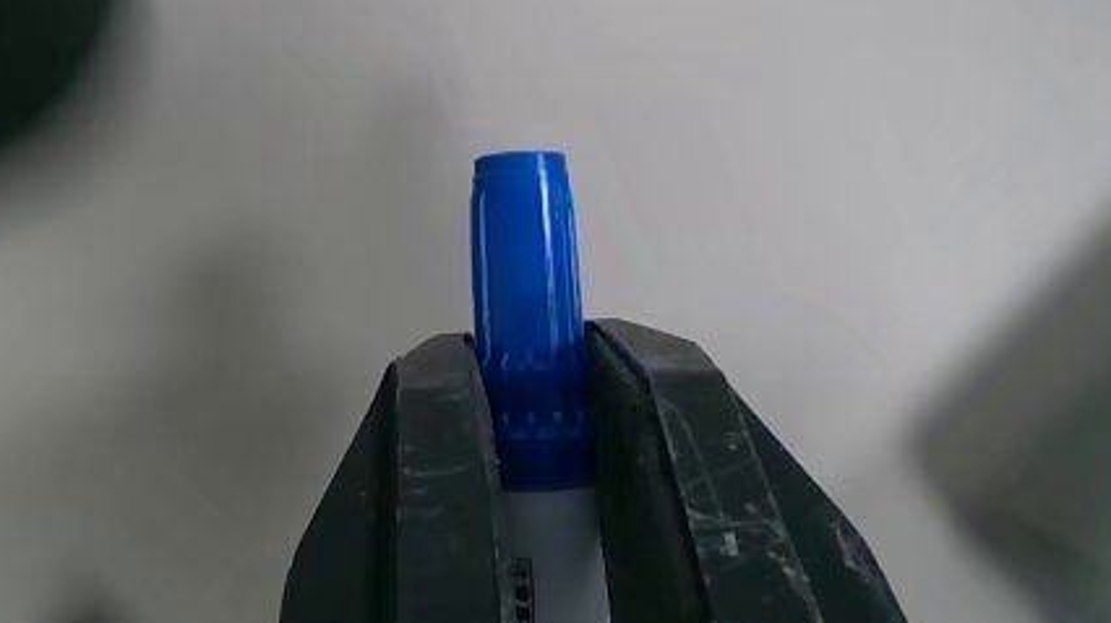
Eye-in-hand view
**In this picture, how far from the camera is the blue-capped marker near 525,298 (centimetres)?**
approx. 10.0 centimetres

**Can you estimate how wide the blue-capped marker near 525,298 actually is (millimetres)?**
approx. 10 millimetres

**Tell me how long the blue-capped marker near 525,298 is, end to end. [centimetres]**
approx. 3.4 centimetres

